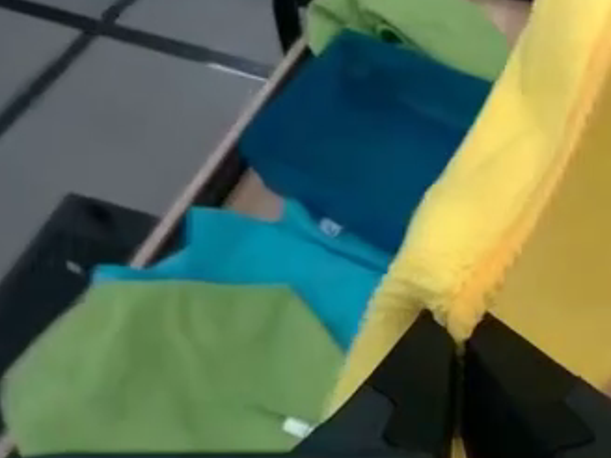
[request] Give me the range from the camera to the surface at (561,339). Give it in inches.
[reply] Roughly 6.2 in.
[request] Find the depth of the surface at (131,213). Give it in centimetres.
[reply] Roughly 98.1 cm.
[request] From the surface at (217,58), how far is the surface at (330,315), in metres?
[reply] Roughly 1.817 m.
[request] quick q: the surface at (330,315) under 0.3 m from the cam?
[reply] No.
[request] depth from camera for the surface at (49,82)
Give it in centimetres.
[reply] Roughly 221.1 cm.
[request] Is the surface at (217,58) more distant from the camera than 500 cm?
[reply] No.
